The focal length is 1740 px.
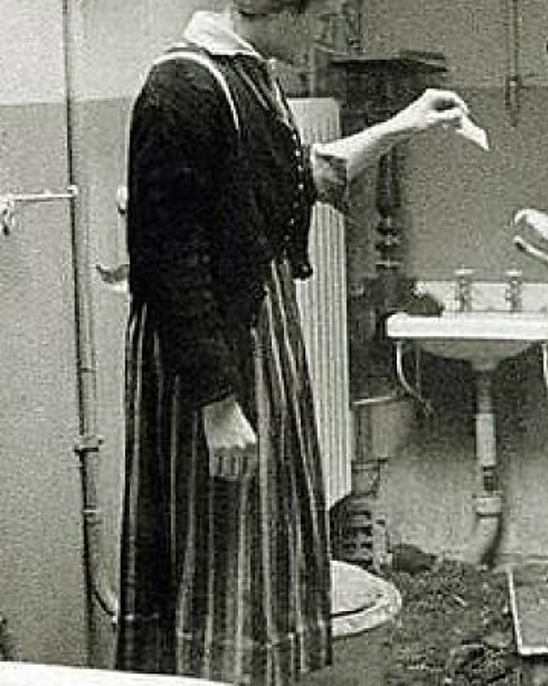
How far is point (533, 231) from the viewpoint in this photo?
200cm

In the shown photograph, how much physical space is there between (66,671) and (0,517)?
210mm

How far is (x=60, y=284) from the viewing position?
1.97 m

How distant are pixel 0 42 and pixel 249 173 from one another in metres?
0.33

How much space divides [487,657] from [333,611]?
0.23m

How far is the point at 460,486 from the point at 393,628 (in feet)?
0.63

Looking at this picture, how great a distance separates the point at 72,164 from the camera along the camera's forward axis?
6.42 ft

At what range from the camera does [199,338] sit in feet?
5.99

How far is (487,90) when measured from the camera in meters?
1.99

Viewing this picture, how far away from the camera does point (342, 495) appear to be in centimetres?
206

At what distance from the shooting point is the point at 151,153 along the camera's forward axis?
5.89 ft

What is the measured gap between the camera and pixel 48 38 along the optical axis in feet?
6.43

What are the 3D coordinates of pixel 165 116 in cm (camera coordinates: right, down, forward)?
(-11, -23, 180)

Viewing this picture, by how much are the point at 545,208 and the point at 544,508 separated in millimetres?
363

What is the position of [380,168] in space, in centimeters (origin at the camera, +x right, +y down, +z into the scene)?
(12, -20, 197)

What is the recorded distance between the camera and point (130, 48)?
1896 mm

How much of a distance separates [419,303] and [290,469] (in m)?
0.26

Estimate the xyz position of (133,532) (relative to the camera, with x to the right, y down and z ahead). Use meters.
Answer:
(-0.16, 0.21, 1.93)
